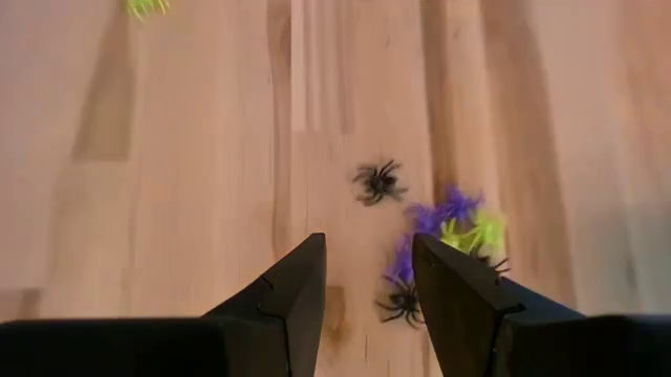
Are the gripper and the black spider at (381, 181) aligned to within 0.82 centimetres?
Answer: No.
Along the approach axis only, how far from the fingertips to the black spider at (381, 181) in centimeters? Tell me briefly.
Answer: Estimated 10.4 centimetres.
